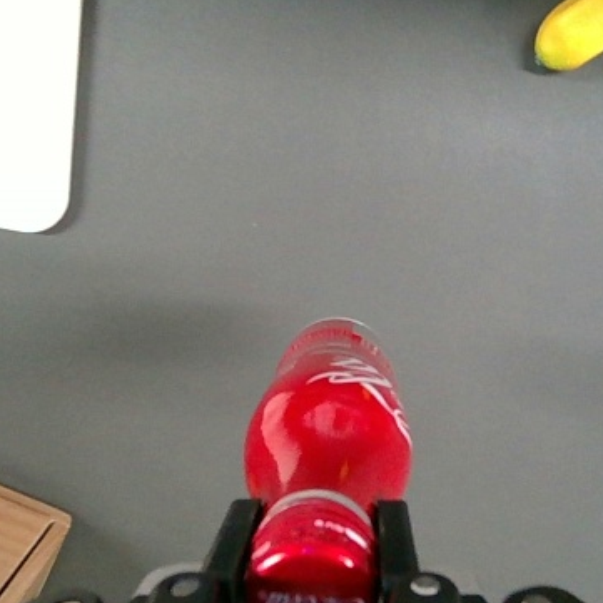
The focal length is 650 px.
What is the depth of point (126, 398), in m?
0.586
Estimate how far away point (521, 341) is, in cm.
58.7
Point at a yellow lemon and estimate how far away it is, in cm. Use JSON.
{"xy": [595, 17], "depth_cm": 46.9}
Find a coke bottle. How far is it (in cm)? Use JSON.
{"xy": [328, 448], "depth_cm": 16.8}
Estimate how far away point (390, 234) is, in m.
0.554
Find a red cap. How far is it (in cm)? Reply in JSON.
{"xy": [313, 572], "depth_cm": 12.0}
